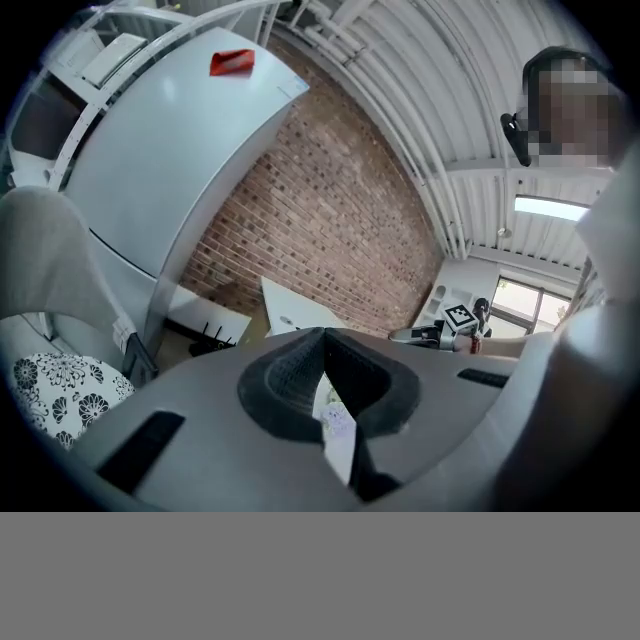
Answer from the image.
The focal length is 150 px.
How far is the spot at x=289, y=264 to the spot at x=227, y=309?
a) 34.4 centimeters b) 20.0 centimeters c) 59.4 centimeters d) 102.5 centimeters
c

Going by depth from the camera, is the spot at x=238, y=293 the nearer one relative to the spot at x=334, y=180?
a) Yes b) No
a

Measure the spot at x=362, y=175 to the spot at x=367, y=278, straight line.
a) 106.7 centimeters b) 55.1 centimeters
a

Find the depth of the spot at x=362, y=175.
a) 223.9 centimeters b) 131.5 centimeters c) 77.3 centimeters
b

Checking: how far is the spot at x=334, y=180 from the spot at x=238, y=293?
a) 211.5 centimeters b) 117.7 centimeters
b

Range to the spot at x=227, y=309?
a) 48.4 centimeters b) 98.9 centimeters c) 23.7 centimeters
b

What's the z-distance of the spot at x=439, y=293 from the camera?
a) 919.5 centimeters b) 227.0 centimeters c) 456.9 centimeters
b

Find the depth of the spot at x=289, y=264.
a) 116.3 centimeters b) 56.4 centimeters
a

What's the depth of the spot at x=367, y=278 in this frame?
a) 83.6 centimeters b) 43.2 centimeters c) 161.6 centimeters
c

